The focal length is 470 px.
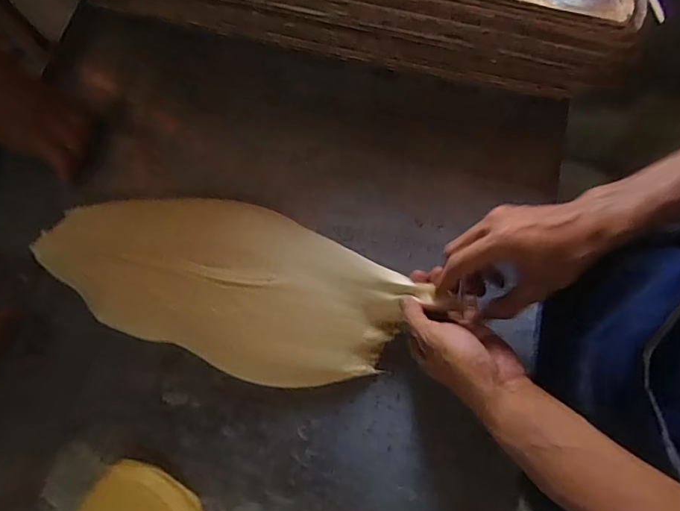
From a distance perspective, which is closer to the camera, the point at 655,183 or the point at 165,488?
the point at 655,183

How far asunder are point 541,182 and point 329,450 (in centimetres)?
36.2

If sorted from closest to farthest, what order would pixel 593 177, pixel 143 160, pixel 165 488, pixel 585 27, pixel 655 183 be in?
pixel 655 183 < pixel 585 27 < pixel 165 488 < pixel 143 160 < pixel 593 177

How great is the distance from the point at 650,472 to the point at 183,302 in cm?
41.3

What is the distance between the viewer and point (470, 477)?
17.55 inches

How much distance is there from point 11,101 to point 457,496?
1.932 feet

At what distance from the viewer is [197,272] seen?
1.560 ft

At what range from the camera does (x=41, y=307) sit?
1.714ft

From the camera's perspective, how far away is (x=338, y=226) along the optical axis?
0.51 m

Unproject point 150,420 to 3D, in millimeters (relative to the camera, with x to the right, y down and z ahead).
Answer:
(-181, 156, 477)

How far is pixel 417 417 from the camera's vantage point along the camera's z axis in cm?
46.5

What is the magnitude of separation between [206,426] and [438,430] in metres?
0.22

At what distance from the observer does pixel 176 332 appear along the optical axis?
1.534ft

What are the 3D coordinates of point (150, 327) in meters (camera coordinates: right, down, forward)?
(-0.183, 0.068, 0.473)

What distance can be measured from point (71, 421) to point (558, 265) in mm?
482

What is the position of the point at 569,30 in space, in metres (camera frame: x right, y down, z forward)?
(0.221, -0.217, 0.421)

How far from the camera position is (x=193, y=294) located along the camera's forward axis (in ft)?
1.54

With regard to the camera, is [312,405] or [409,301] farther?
[312,405]

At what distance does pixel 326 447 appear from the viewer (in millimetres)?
462

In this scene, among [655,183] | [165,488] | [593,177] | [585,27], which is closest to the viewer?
[655,183]

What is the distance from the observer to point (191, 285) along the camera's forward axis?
0.47 m

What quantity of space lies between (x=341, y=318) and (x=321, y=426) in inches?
4.07

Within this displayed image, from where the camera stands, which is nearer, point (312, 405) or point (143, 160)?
point (312, 405)
